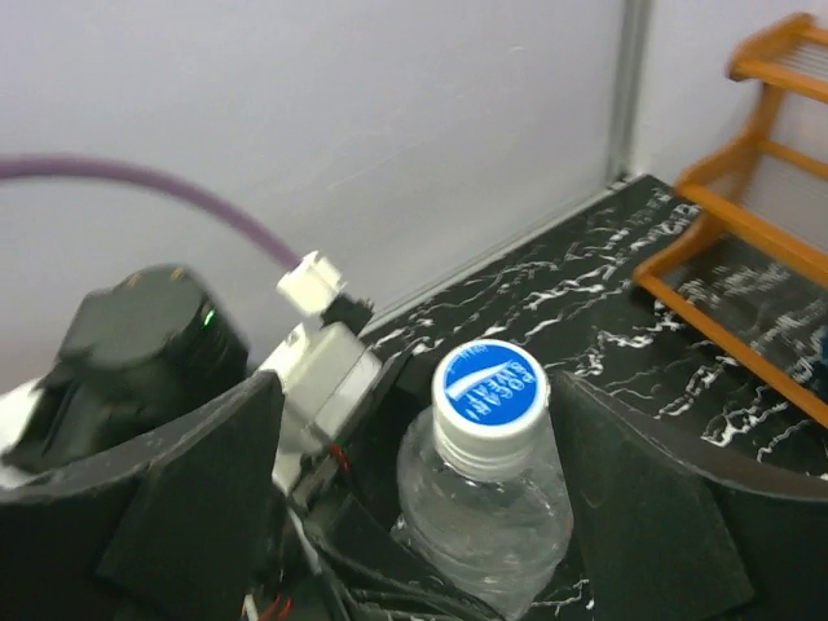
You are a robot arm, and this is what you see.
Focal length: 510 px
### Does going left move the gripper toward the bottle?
nope

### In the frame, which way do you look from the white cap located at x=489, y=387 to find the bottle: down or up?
down

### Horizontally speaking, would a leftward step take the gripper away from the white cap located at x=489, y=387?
yep

